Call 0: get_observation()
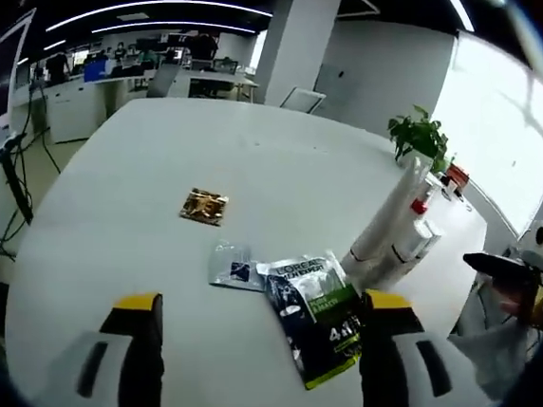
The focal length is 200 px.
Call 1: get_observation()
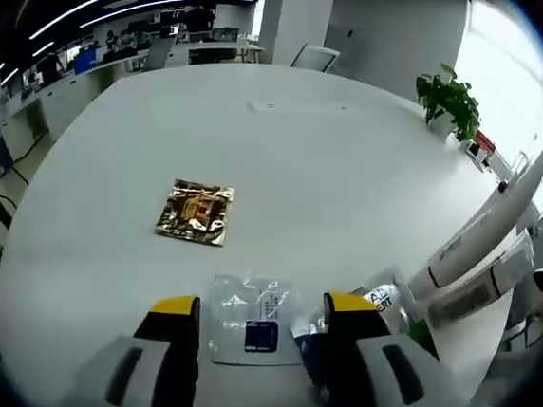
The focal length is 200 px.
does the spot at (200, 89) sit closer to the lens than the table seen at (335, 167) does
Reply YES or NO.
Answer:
NO
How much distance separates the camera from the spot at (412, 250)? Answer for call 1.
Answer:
18.0 cm
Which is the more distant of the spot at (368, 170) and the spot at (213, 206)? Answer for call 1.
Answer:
The spot at (368, 170)
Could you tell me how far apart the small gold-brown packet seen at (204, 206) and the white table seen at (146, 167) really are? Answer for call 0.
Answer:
16.5 cm
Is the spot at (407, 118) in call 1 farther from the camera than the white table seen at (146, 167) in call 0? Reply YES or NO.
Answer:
YES
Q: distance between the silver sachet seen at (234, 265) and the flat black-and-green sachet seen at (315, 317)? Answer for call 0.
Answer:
11.4 cm
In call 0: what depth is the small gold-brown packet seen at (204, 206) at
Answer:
29.3 cm
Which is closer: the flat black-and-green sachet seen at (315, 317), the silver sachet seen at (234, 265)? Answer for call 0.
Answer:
The flat black-and-green sachet
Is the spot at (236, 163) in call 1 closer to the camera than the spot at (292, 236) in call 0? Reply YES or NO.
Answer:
YES
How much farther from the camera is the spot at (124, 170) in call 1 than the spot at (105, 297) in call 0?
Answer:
5.3 cm
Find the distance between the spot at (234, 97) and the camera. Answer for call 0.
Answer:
307.0 cm
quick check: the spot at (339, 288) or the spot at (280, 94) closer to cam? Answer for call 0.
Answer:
The spot at (339, 288)
